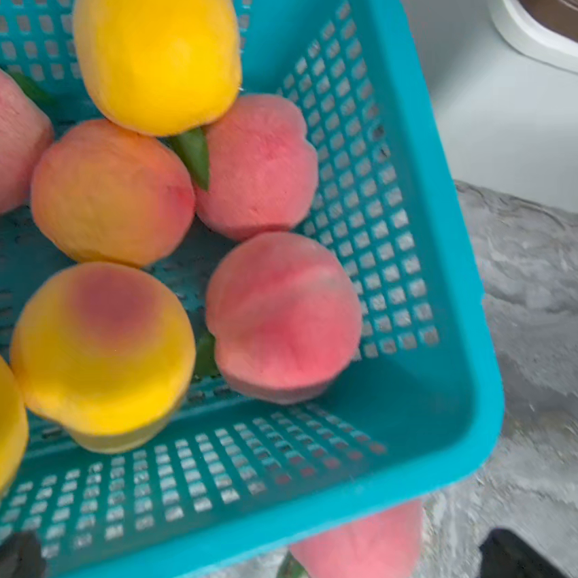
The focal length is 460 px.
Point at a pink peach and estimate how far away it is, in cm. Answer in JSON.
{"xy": [282, 296], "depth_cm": 20.6}
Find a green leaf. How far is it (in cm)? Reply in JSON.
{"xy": [187, 143], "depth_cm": 22.1}
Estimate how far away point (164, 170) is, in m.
0.21
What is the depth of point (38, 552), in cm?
9.4
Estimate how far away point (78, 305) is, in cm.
18.7
